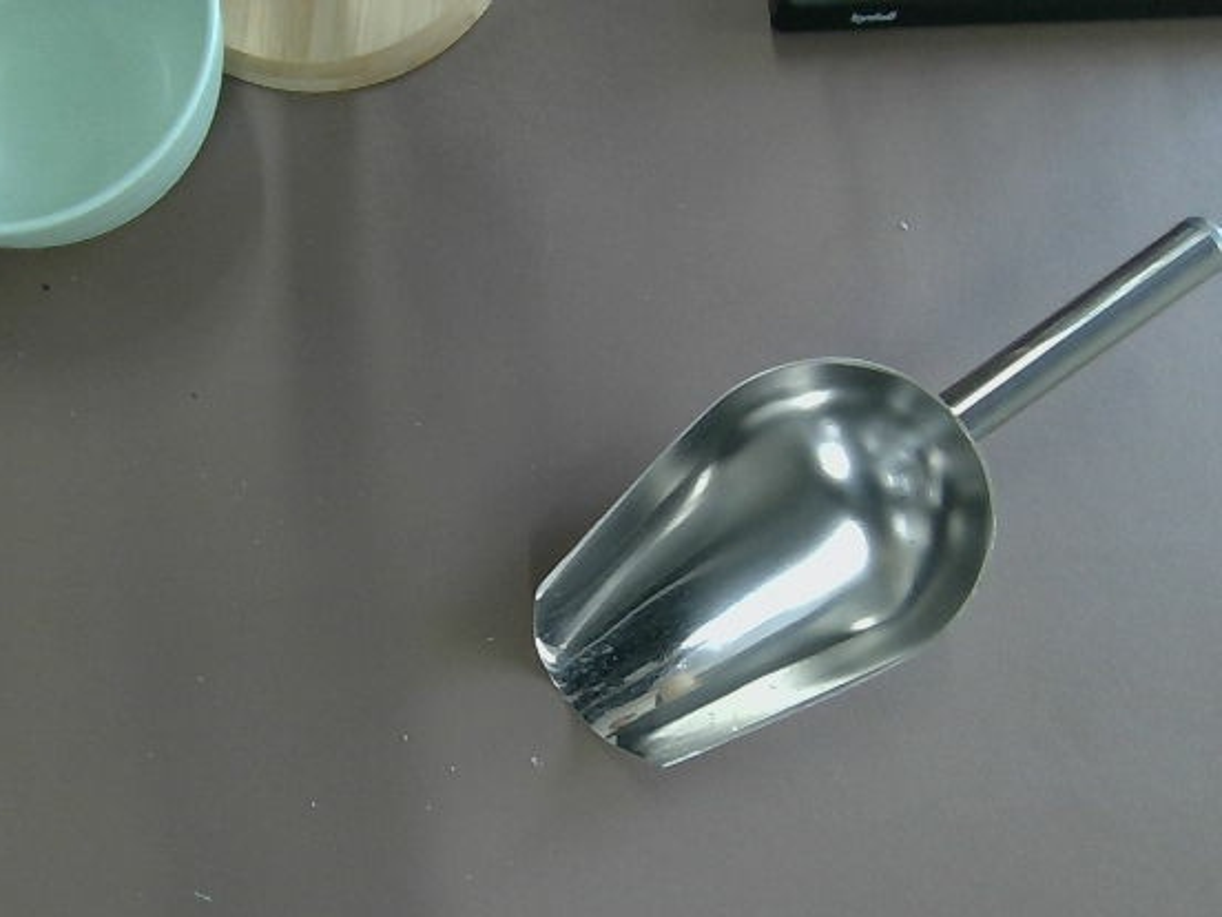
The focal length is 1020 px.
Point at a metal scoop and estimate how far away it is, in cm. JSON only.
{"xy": [780, 554], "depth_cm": 32.1}
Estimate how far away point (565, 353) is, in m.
0.354
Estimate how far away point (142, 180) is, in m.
0.304
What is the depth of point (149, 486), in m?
0.351
